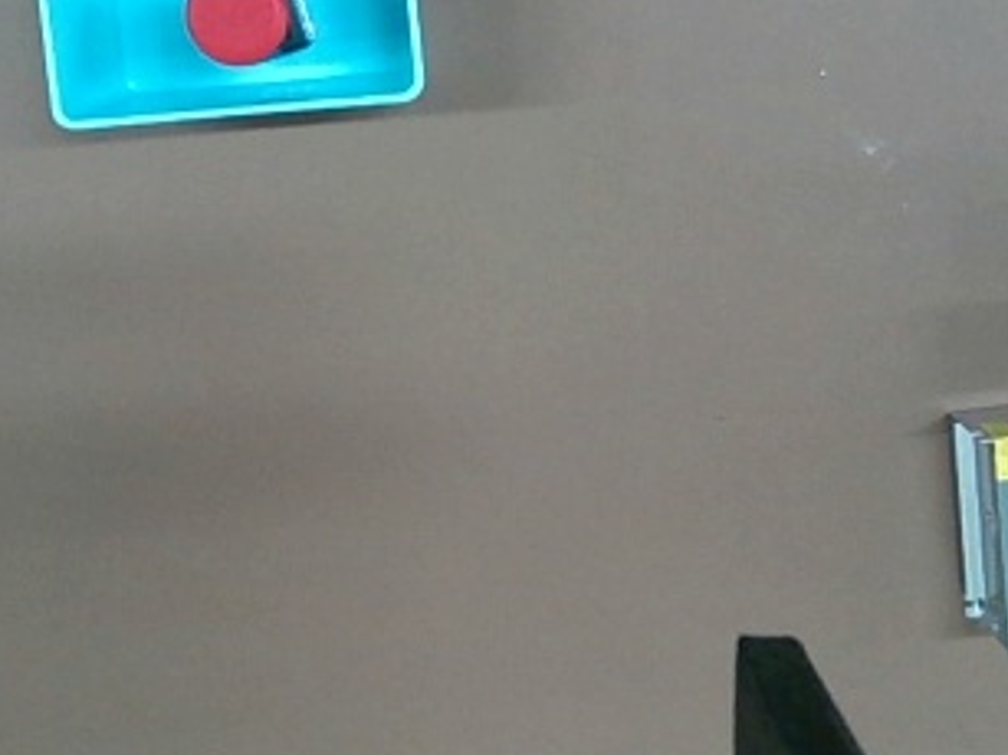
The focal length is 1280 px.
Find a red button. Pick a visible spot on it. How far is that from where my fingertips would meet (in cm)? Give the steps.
Where the fingertips would meet: at (367, 672), depth ≈ 16.4 cm
Red button: at (234, 4), depth ≈ 47.5 cm
Ahead = object depth − fingertip depth = 47.5 − 16.4 = 31.1 cm
Right of the fingertips ≈ -6.9 cm
Down from the fingertips ≈ -13.2 cm
Total distance = √(ahead² + right² + down²) = √(31.1² + (-6.9)² + (-13.2)²) = 34.5 cm
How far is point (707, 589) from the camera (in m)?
0.578
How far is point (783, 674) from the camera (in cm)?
13.6
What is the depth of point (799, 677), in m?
0.136
